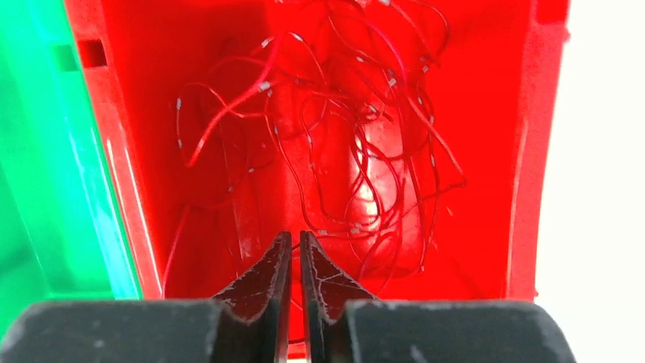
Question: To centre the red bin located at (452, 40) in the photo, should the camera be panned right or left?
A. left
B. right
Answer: B. right

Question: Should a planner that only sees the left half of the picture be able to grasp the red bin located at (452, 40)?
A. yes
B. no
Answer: B. no

